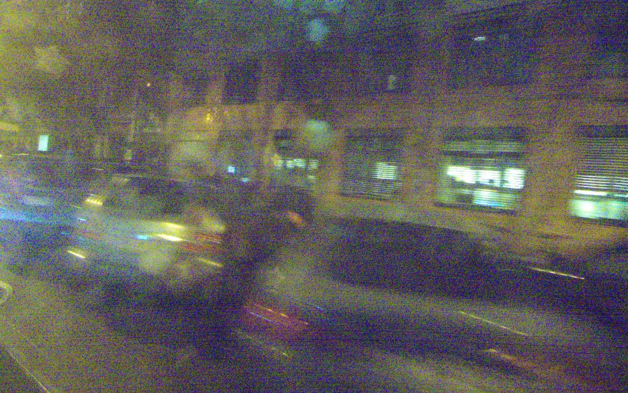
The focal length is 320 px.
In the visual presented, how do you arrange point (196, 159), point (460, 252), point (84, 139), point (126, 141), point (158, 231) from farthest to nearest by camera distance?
point (84, 139) → point (126, 141) → point (196, 159) → point (158, 231) → point (460, 252)

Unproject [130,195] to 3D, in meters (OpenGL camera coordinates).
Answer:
(-2.33, 0.12, -4.07)

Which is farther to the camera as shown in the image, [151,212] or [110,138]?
[110,138]

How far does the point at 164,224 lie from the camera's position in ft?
10.9

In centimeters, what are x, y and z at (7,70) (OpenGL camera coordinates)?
(-1374, 579, -1439)

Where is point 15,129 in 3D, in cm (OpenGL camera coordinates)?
(-1376, 335, -1482)

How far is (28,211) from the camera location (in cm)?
457

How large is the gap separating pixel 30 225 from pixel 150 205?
2.02 metres

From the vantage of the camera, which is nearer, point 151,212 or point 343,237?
point 343,237

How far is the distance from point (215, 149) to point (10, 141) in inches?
354

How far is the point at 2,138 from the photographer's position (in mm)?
14552

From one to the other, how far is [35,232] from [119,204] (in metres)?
2.07

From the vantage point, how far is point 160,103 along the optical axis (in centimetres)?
1216

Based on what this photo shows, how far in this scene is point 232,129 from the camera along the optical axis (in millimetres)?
15958

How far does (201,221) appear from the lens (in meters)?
3.38

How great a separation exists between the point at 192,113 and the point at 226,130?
2.96 meters

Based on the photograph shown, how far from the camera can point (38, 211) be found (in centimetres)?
457

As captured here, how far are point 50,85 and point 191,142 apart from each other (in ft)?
26.3

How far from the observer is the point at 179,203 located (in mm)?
3515

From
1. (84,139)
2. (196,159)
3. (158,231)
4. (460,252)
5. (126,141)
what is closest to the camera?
(460,252)

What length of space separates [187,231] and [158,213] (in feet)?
1.19

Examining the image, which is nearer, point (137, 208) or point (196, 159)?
point (137, 208)

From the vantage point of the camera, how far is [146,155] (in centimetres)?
2100
